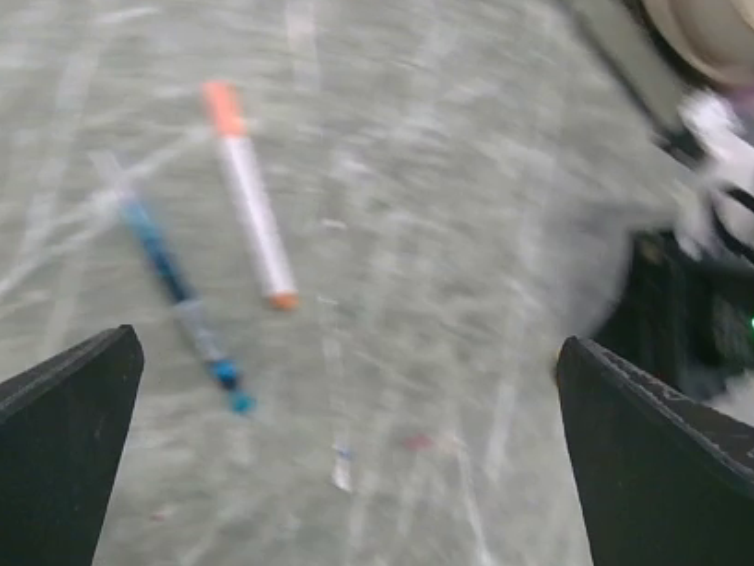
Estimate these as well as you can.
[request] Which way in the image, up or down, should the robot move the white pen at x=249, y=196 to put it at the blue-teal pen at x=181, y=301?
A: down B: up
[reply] A: down
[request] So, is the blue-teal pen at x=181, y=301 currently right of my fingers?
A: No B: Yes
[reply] A: No
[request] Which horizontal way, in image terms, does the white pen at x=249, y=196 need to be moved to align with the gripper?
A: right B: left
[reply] A: right
